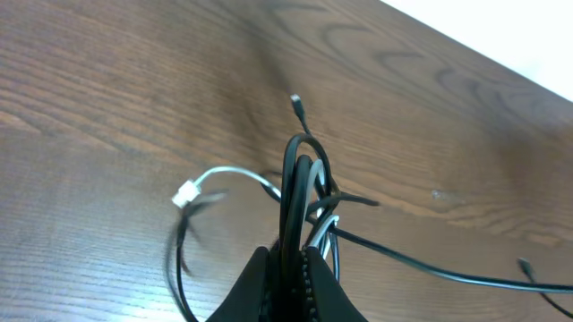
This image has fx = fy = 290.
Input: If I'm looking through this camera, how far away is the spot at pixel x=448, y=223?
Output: 50.6 centimeters.
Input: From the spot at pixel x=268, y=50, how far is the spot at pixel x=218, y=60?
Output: 7.3 centimeters.
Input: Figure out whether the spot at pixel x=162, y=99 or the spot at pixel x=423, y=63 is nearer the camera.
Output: The spot at pixel x=162, y=99.
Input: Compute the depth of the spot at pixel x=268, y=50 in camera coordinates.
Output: 40.7 centimeters.
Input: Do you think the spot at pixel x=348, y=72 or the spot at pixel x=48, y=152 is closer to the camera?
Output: The spot at pixel x=48, y=152.
